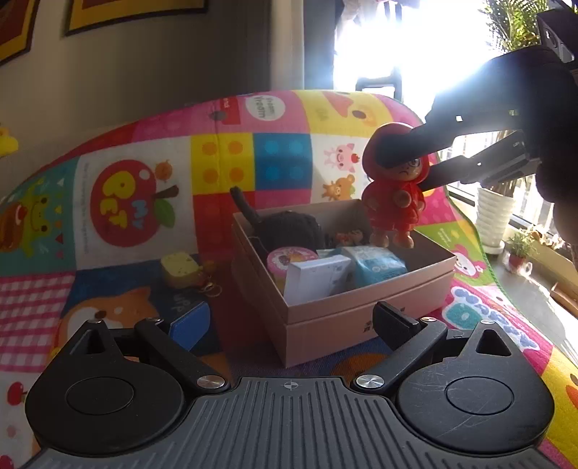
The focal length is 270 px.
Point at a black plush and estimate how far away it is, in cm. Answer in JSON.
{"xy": [289, 228], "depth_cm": 31.6}
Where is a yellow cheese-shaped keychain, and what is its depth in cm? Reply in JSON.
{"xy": [182, 270], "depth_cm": 29.3}
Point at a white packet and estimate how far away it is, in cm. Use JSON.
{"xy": [316, 278], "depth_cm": 26.0}
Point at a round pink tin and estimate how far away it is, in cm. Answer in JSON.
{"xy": [289, 257], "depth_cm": 28.9}
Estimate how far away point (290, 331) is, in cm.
18.7
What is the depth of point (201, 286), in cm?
30.6
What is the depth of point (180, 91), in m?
0.999
